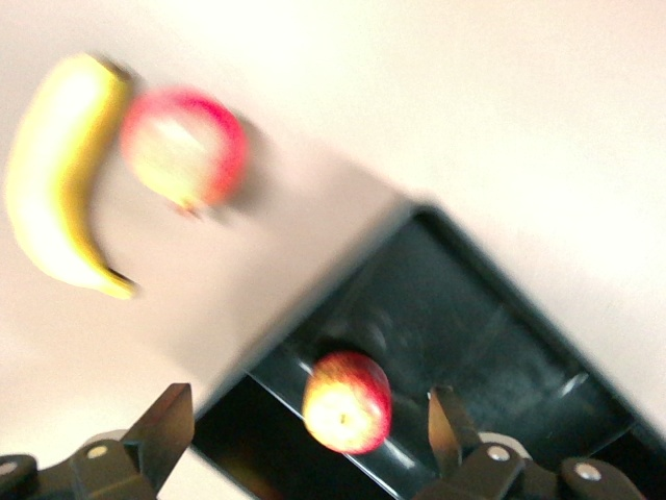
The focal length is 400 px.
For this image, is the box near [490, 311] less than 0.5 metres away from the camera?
Yes

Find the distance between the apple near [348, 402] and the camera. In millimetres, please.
292

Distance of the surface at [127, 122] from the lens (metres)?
0.315

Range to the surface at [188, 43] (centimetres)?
29.3

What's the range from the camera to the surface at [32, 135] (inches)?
12.7

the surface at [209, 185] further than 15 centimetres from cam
Yes

